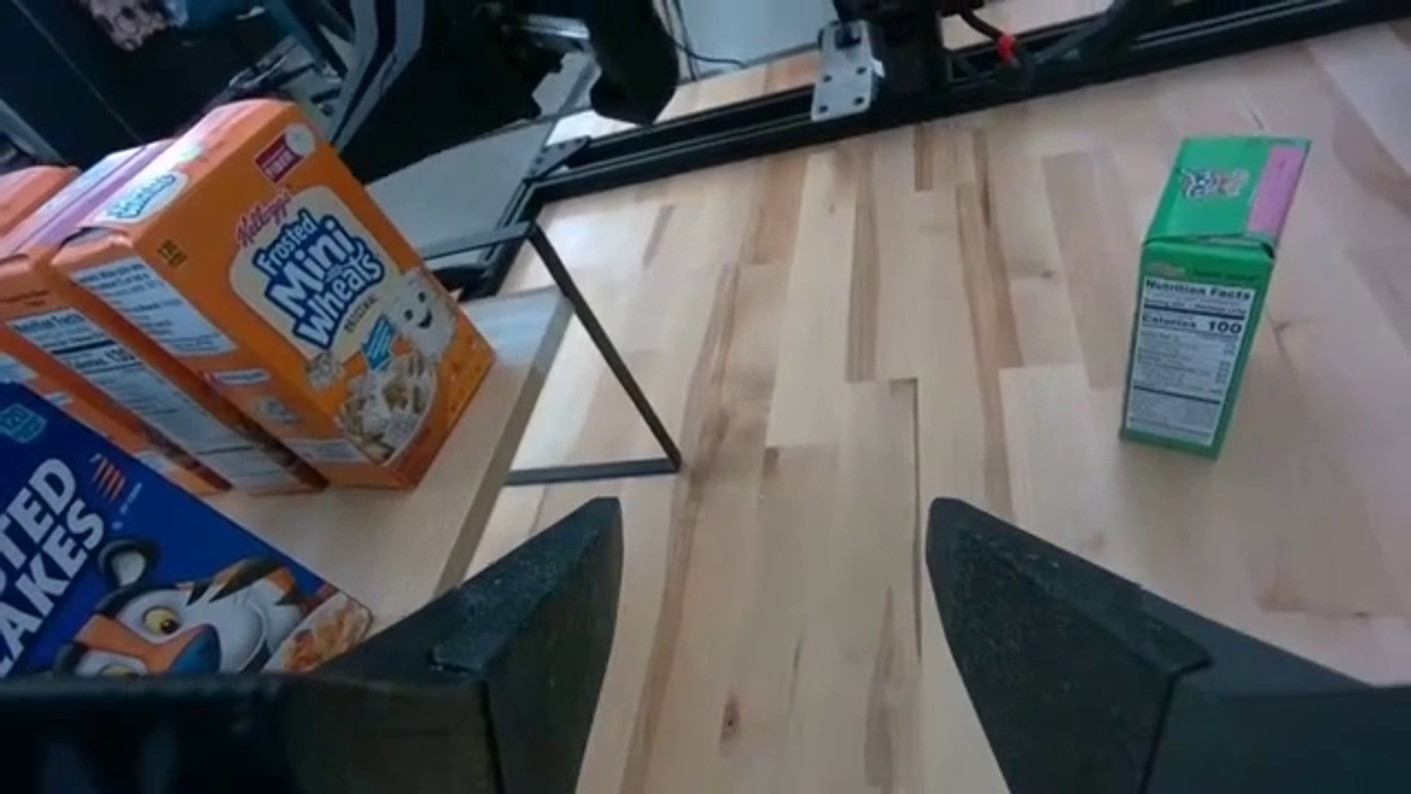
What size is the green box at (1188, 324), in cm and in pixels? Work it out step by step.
True span ≈ 13.4 cm
Opposite edges: (1155, 441), (1242, 138)
Span in pixels = √((1242 − 1155)² + (441 − 138)²) = 315 px
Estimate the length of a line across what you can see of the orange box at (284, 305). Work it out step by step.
True span ≈ 8.1 cm
Opposite edges: (221, 389), (368, 196)
Span in pixels = √((368 − 221)² + (389 − 196)²) = 243 px
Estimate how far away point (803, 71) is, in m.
0.688
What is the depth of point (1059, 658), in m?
0.073
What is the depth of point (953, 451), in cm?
37.7
